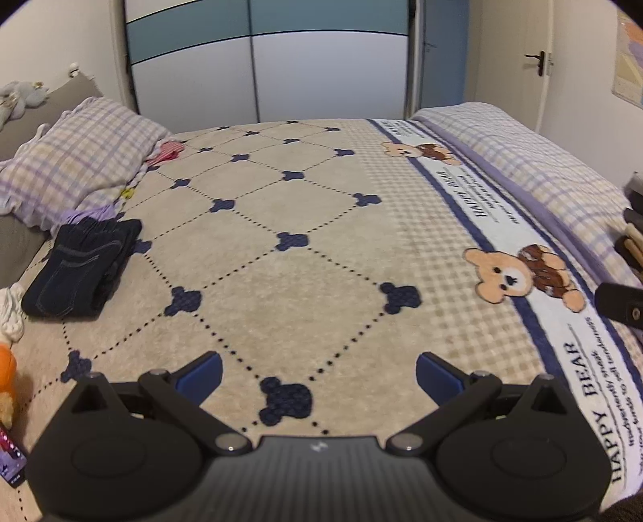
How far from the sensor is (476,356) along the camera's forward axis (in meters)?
0.328

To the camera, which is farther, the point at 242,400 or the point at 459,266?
the point at 459,266

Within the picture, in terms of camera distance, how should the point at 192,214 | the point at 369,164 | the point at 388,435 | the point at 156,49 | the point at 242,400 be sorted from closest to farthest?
1. the point at 388,435
2. the point at 242,400
3. the point at 192,214
4. the point at 369,164
5. the point at 156,49

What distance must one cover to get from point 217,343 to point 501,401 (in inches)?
12.94

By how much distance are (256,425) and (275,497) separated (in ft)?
0.862

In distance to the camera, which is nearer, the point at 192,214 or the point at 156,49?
the point at 192,214

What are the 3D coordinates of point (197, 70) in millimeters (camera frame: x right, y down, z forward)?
(-690, -1195, 1278)

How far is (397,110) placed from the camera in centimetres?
151.7

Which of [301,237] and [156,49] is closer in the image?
[301,237]

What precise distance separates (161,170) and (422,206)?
2.527ft

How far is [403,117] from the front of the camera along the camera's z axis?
1543 mm

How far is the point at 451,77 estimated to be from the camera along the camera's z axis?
2712 millimetres

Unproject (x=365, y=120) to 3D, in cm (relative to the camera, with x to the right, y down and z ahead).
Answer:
(20.0, -70.1, 115.1)

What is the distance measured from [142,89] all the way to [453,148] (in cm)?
171.8

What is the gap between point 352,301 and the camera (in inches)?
15.86

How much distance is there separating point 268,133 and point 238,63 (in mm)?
755

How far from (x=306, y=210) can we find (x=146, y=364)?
40.9 centimetres

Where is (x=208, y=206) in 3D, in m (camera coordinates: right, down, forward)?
(-0.242, -0.166, 0.613)

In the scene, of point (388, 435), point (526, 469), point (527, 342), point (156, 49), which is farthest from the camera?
point (156, 49)

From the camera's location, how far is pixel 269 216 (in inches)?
22.58

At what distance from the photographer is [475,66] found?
174.7cm

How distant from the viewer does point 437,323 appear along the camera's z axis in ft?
1.215

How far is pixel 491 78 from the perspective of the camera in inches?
63.37
